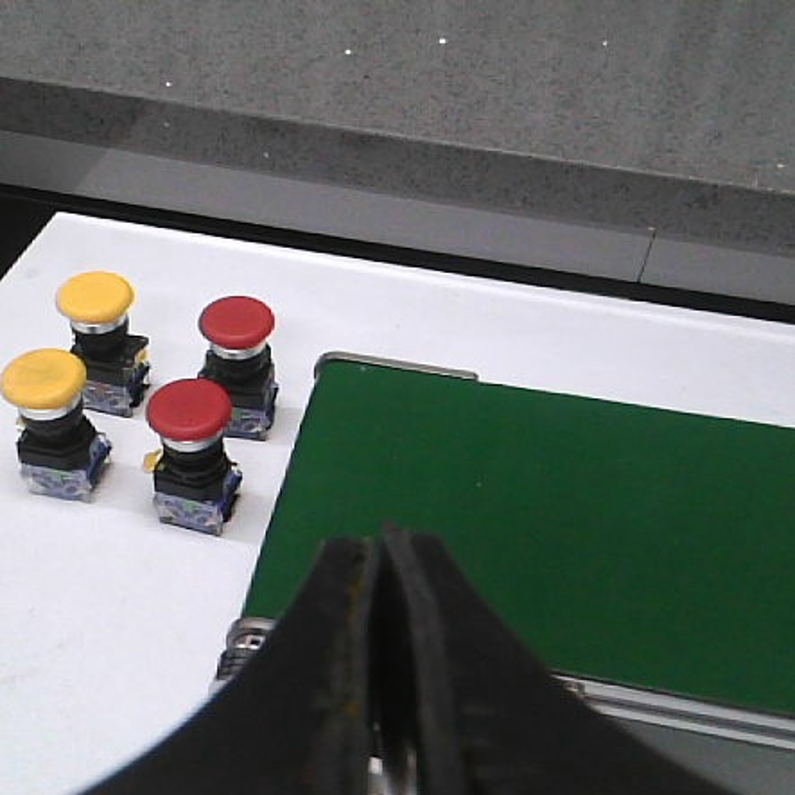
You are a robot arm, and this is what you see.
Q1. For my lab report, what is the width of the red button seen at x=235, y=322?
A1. Around 0.037 meters, I'd say.

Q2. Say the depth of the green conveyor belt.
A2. I'd say 0.363 meters.

